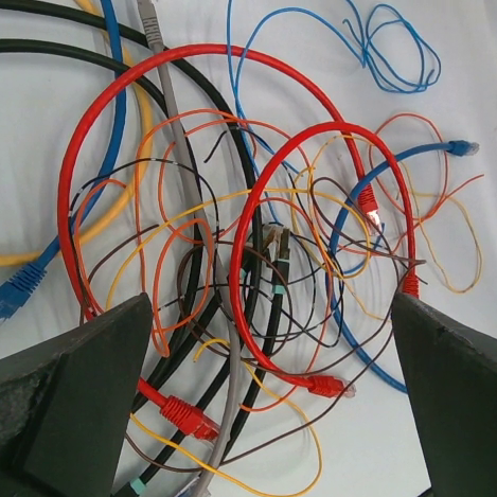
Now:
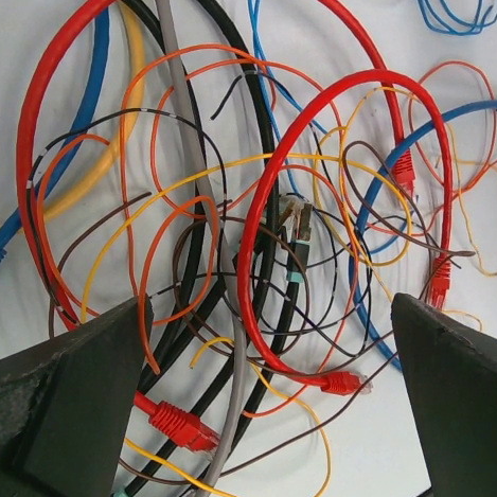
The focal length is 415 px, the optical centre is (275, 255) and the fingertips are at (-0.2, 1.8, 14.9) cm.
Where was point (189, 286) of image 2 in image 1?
[191, 299]
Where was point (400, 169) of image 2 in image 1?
[364, 200]
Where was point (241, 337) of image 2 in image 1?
[235, 339]
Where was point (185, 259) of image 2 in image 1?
[187, 277]
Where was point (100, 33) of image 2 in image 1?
[119, 105]
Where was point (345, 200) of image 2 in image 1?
[316, 223]
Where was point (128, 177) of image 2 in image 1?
[141, 212]
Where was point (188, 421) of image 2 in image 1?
[192, 411]
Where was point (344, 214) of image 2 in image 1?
[316, 235]
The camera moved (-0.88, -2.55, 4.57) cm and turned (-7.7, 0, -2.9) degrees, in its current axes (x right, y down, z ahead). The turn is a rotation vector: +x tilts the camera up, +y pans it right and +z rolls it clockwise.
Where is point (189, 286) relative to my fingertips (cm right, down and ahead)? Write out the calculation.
In image 1: (191, 299)
Lens distortion: small
With the camera's turn undone = (191, 299) rotated by (7.7, 0, 2.9) degrees = (191, 239)
Parallax in y = 239 - 286 = -47 px
Pixels from centre = 239 - 255 = -16 px
Depth = (focal length * move down - pixels from centre * move ahead) / parallax = (415 * (-2.55) - (-16) * 4.57) / (-47) = (-1058.25 - (-73.12)) / (-47) = -985.13 / (-47) = 21.0 cm
Right of the camera = (x - centre x) * depth / focal length = (189 - 275) * 21.0 / 415 = -4.4 cm
Down from the camera = (y - centre y) * depth / focal length = (286 - 255) * 21.0 / 415 = 1.6 cm
Offset = (right, down, depth) - fingertips = (-4.4, 1.6, 21.0) - (-0.2, 1.8, 14.9) = (-4.2, -0.2, 6.1) cm
Is that point where the fingertips would close? no
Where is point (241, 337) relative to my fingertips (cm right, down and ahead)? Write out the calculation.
In image 1: (235, 339)
Lens distortion: small
With the camera's turn undone = (235, 339) rotated by (7.7, 0, 2.9) degrees = (233, 280)
Parallax in y = 280 - 337 = -57 px
Pixels from centre = 280 - 255 = 25 px
Depth = (focal length * move down - pixels from centre * move ahead) / parallax = (415 * (-2.55) - 25 * 4.57) / (-57) = (-1058.25 - 114.25) / (-57) = -1172.5 / (-57) = 20.6 cm
Right of the camera = (x - centre x) * depth / focal length = (241 - 275) * 20.6 / 415 = -1.7 cm
Down from the camera = (y - centre y) * depth / focal length = (337 - 255) * 20.6 / 415 = 4.1 cm
Offset = (right, down, depth) - fingertips = (-1.7, 4.1, 20.6) - (-0.2, 1.8, 14.9) = (-1.5, 2.3, 5.7) cm
Is that point where the fingertips would close? no
